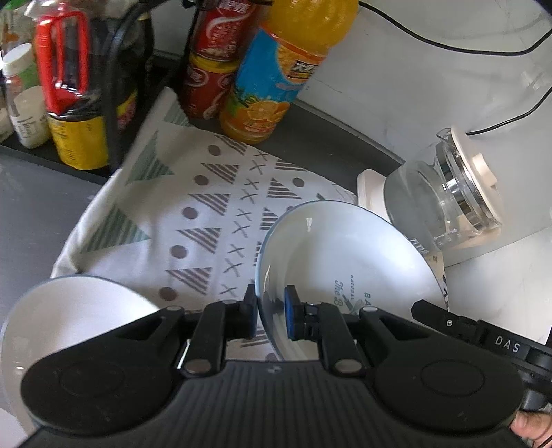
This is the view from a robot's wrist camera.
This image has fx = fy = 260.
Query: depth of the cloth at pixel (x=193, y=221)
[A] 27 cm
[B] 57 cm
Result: A
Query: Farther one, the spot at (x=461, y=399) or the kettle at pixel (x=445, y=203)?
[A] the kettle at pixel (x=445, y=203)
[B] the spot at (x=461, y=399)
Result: A
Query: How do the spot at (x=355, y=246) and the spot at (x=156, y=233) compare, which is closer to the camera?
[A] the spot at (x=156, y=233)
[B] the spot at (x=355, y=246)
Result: B
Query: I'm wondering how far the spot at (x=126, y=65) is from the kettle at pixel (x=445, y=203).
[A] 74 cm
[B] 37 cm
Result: B
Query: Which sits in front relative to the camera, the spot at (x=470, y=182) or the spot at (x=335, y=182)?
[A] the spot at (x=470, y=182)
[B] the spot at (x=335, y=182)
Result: A
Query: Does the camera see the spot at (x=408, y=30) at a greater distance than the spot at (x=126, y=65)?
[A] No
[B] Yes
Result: B
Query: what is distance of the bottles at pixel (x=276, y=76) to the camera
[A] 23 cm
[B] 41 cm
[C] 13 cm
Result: A
